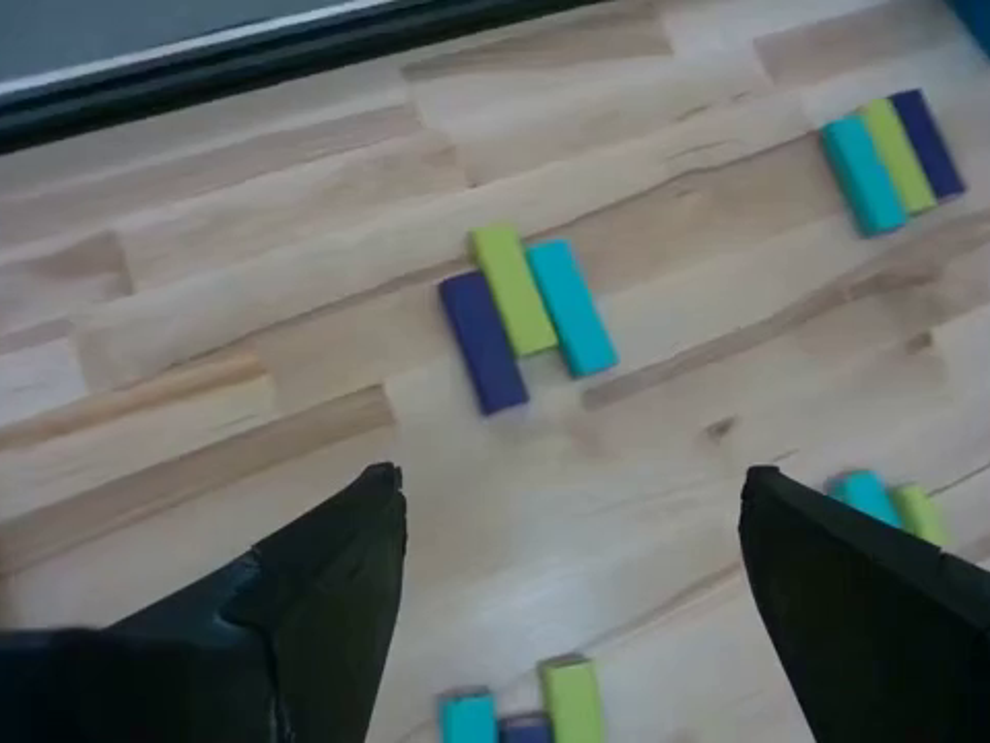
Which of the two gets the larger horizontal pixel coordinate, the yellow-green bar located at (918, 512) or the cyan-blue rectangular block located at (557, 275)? The yellow-green bar
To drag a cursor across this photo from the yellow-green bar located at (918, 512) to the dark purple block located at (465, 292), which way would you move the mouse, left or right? Left
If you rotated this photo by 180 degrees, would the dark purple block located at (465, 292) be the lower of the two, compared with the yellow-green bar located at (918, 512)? Yes
